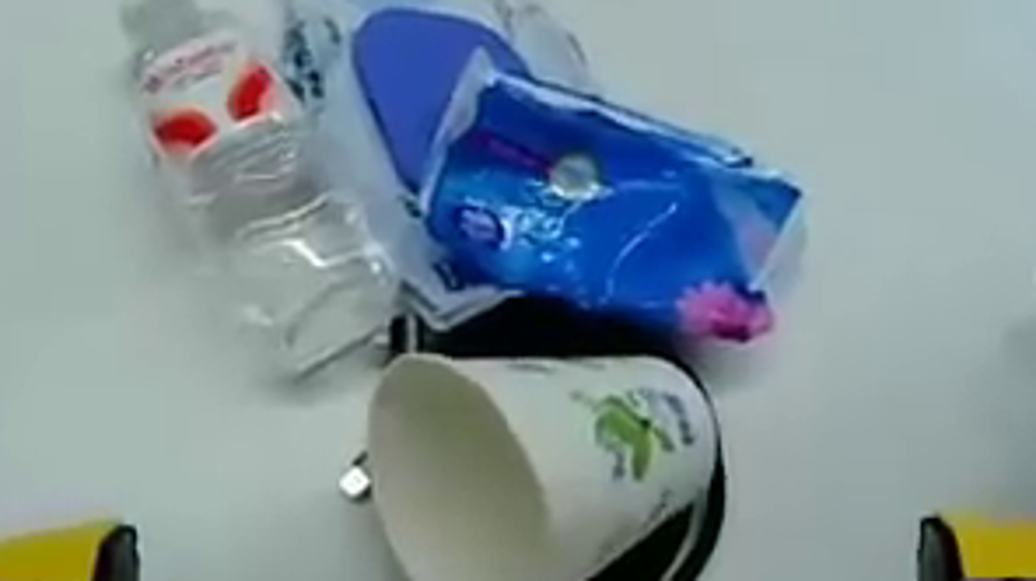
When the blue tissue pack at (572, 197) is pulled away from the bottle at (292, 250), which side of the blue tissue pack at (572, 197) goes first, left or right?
right
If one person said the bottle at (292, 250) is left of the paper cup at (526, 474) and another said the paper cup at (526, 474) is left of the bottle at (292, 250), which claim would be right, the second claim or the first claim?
the first claim
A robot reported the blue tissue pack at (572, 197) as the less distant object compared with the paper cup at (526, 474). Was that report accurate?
no
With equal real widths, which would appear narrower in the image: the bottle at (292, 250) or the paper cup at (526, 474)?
the bottle
